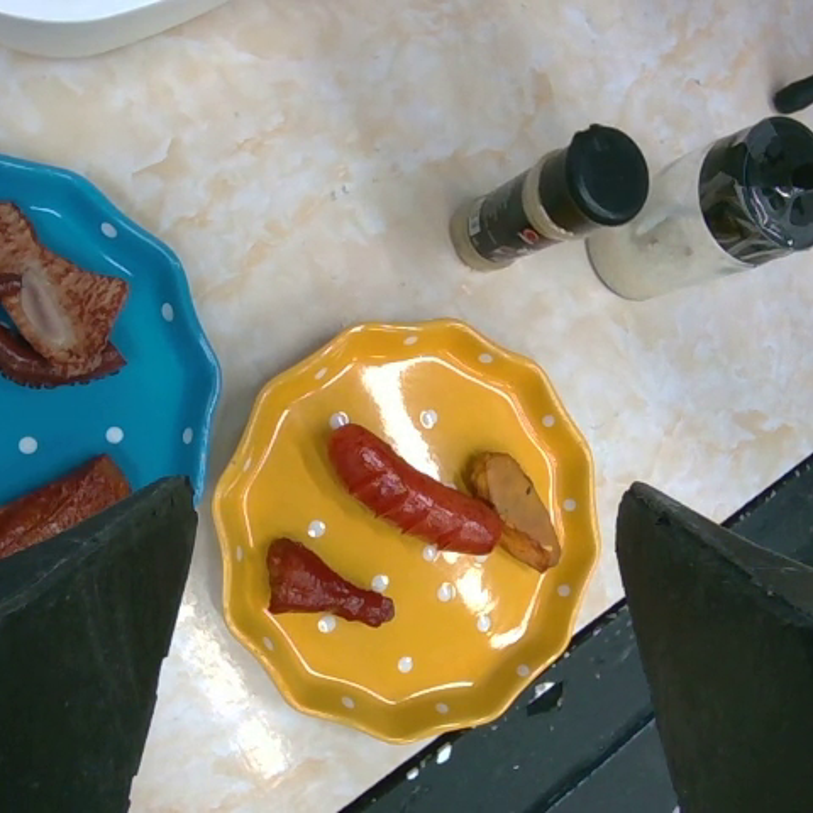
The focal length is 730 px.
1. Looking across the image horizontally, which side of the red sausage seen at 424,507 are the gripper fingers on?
left
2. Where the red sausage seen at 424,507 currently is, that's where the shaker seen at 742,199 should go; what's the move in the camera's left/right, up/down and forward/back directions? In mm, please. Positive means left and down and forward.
(139, 136, 12)
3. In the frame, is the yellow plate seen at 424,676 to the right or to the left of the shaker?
left
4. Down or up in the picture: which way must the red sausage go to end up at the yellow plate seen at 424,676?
down
